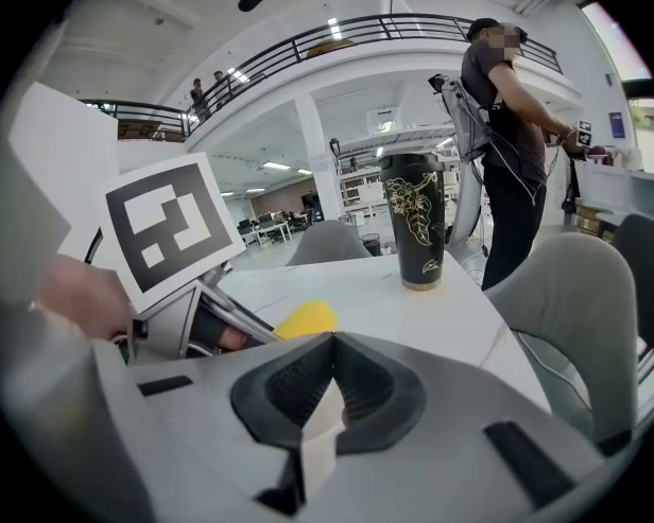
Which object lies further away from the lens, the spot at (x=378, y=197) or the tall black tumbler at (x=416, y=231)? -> Measured from the camera, the farther of the spot at (x=378, y=197) and the tall black tumbler at (x=416, y=231) is the spot at (x=378, y=197).
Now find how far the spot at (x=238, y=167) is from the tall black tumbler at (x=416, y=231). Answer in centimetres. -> distance from the tall black tumbler at (x=416, y=231) to the spot at (x=238, y=167) is roughly 499.1 centimetres
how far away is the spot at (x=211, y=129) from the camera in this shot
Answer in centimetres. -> From the lens, the spot at (x=211, y=129) is about 182.2 centimetres away.
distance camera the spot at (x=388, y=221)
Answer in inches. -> Along the camera's viewing axis, the spot at (x=388, y=221) is 89.3 inches out.
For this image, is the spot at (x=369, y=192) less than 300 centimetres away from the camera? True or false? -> true
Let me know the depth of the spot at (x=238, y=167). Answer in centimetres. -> From the viewpoint of this photo, the spot at (x=238, y=167) is 365.7 centimetres away.
